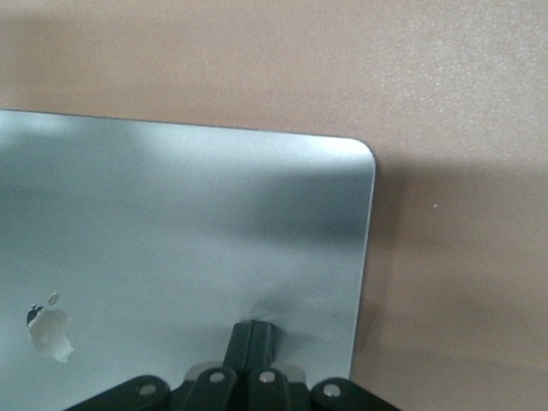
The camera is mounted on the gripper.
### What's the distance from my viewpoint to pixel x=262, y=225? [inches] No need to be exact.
6in.

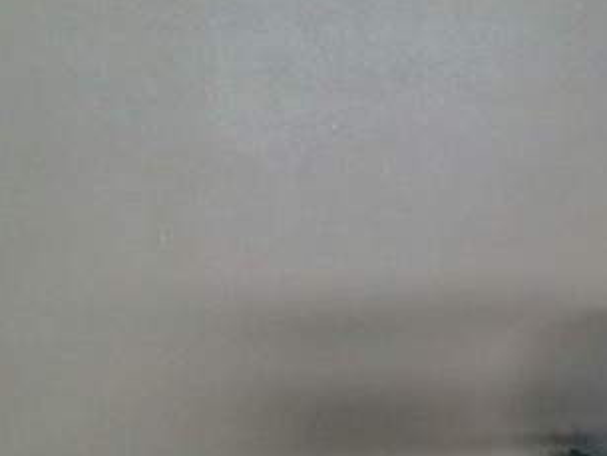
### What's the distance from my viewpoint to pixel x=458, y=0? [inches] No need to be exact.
21in.

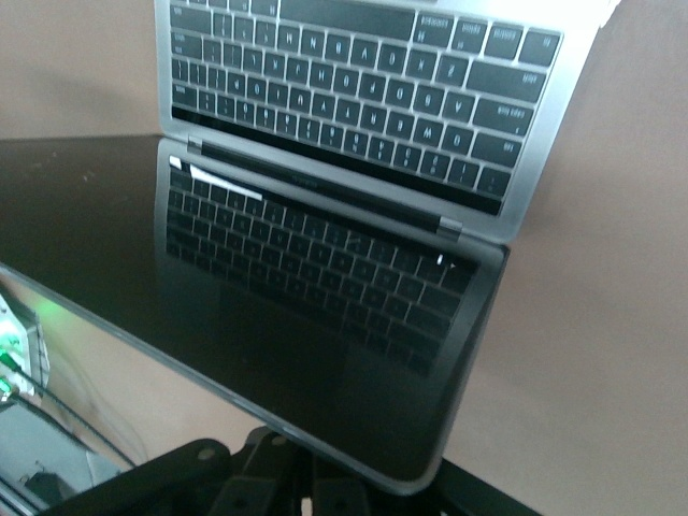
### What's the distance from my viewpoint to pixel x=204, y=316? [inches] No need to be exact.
5in.

